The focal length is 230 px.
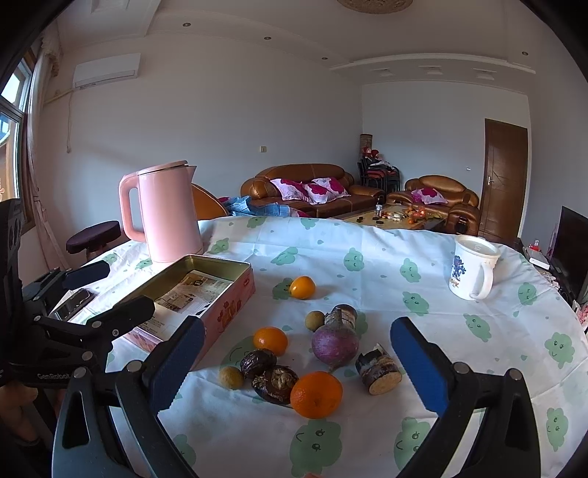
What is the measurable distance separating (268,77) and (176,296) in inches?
133.85

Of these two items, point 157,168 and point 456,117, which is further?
point 456,117

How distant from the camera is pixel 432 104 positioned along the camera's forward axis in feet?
9.634

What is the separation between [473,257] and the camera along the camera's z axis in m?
0.290

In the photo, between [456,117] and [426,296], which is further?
[456,117]

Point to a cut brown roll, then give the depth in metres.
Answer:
[378, 369], 0.185 metres

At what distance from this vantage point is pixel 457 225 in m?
2.563

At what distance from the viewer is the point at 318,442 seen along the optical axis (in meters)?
0.145

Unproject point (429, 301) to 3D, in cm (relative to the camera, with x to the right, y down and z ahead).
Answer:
(22.2, 8.1, 32.6)

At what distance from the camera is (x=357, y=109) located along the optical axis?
393.4 cm

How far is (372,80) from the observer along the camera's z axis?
11.324 ft

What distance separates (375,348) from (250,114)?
10.356 feet

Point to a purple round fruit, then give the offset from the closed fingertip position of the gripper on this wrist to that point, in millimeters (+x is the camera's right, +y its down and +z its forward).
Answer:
(335, 345), offset (38, 57, 85)

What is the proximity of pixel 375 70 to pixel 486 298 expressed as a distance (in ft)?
14.603

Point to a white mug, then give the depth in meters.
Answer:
(472, 272), 0.298 meters

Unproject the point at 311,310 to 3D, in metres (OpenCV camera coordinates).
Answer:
(0.021, 0.085, 0.327)

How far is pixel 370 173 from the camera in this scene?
12.573ft

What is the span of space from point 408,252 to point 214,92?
2.898 m

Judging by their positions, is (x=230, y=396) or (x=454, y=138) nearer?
(x=230, y=396)

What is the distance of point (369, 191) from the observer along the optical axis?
3.446 meters
